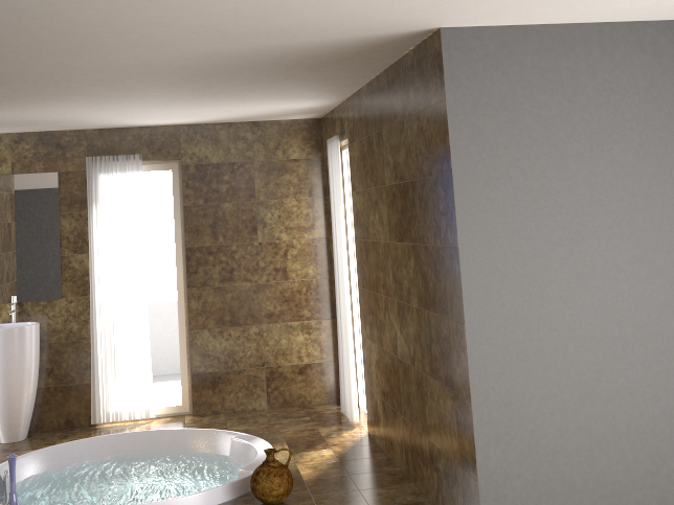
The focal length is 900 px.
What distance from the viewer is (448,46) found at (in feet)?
14.2

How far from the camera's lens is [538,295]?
175 inches

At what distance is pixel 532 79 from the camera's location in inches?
174

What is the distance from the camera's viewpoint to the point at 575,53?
4453 mm

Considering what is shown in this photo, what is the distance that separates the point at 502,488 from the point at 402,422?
147 cm

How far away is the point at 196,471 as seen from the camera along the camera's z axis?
5.98 meters

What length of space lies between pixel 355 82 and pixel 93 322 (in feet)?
10.8

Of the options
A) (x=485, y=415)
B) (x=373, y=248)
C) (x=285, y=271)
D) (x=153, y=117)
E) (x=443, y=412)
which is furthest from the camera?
(x=285, y=271)

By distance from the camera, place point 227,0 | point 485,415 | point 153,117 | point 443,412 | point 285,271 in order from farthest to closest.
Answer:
1. point 285,271
2. point 153,117
3. point 443,412
4. point 485,415
5. point 227,0

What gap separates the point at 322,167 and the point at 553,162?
3.86 metres

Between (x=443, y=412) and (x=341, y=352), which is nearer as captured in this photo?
(x=443, y=412)

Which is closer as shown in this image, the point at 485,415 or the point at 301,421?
the point at 485,415

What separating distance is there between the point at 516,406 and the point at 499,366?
198 millimetres

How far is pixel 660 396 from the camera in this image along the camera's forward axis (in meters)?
4.57

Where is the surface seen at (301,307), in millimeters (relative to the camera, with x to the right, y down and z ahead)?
(-309, 469, 8122)

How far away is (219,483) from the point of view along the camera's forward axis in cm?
568

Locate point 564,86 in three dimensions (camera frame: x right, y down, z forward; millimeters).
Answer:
(1133, -825, 4448)

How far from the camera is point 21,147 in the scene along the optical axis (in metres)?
7.67

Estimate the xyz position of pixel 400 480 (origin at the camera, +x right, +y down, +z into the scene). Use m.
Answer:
(0.38, 1.35, 5.79)

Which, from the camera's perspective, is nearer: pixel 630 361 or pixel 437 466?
pixel 630 361

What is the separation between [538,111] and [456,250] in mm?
798

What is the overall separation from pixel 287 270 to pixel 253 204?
0.65 metres

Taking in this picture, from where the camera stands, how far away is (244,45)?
176 inches
